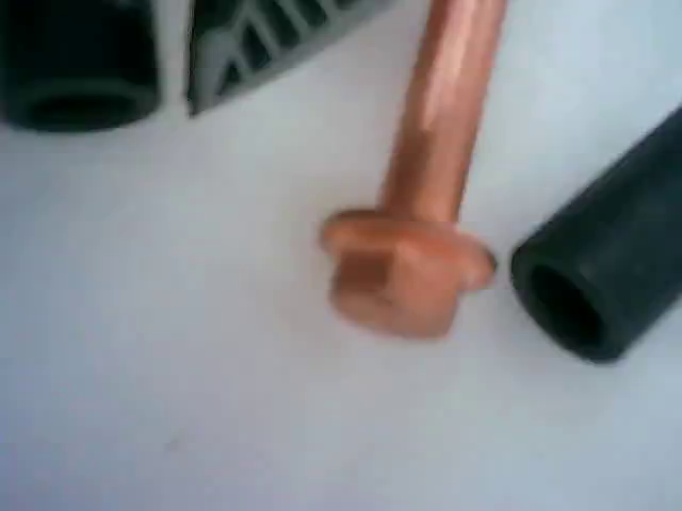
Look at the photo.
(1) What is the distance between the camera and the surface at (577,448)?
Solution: 157 millimeters
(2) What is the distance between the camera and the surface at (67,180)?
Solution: 157 millimeters
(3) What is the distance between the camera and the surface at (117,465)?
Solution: 170 millimeters
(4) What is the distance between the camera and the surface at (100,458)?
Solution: 170 millimeters
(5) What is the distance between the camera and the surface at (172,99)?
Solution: 151 millimeters
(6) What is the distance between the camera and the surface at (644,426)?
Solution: 154 millimeters
